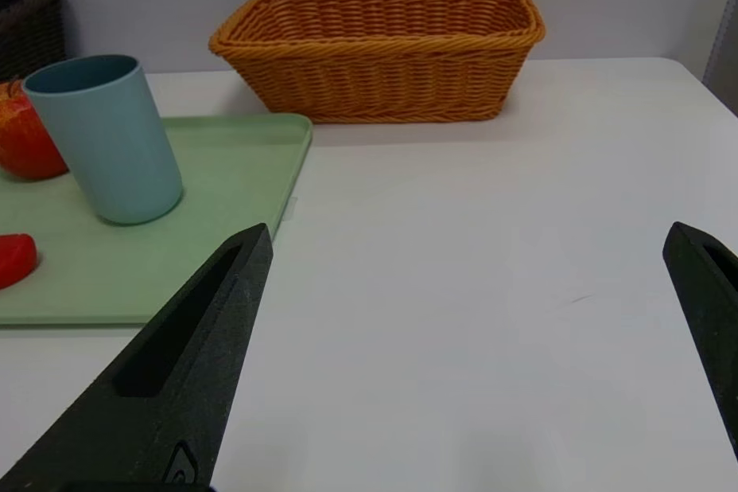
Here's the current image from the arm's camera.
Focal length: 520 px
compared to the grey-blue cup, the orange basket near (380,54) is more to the right in this shot.
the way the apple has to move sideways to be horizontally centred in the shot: right.
